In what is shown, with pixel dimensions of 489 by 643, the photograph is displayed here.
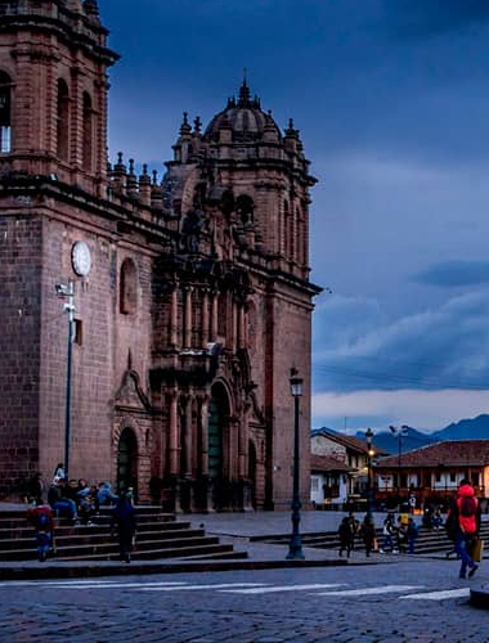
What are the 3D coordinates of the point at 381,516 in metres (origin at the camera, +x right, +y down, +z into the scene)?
(5.20, 7.40, 53.00)

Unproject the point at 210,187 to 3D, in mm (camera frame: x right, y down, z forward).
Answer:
(-1297, -5123, 53725)

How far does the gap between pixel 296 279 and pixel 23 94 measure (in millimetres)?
22177

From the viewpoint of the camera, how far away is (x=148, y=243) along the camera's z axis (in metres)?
48.8

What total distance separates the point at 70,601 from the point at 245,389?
39.8 m

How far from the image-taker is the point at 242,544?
3411cm

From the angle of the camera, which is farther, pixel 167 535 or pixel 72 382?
pixel 72 382

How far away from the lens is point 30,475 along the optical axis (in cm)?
3899

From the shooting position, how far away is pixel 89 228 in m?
43.1

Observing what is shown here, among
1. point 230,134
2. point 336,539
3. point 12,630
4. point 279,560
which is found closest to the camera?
point 12,630

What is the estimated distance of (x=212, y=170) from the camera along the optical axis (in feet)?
179

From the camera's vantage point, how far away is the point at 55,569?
20.7 meters

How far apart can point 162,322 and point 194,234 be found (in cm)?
371

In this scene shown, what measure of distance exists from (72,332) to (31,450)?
4002 mm

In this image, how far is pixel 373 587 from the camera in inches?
697

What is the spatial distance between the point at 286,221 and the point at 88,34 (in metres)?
19.6

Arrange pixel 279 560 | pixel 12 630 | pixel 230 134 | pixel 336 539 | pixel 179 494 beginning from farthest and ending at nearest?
pixel 230 134 > pixel 179 494 > pixel 336 539 > pixel 279 560 > pixel 12 630

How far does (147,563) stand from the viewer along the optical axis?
76.7 feet

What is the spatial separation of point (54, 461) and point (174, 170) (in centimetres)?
1681

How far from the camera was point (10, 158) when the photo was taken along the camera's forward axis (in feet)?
134

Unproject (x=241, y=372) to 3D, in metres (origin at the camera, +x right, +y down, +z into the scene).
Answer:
(-0.12, 1.93, 53.30)

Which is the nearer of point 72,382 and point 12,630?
point 12,630

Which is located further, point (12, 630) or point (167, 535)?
point (167, 535)
